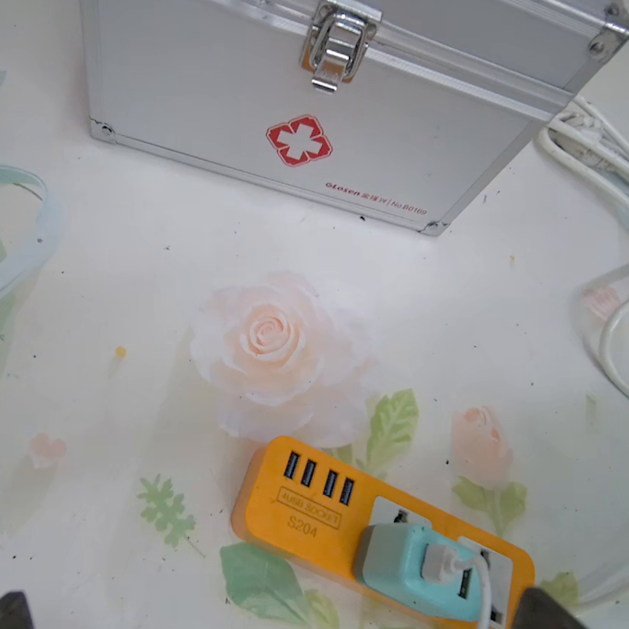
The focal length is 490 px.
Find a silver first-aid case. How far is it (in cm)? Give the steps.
Location: (345, 62)
Edges: (86, 78), (588, 78)
Span in the image = 588 - 86 = 502 px
Physical span: about 26.7 cm
Distance from the camera = focal length * physical span / span in the image = 490 * 26.7 / 502 = 26.1 cm
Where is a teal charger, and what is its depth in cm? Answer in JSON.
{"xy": [393, 547], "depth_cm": 21.1}
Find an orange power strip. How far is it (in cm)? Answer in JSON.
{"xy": [310, 502], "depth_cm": 24.5}
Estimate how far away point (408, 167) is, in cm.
31.1
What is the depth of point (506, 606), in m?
0.254
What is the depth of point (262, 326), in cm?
30.7
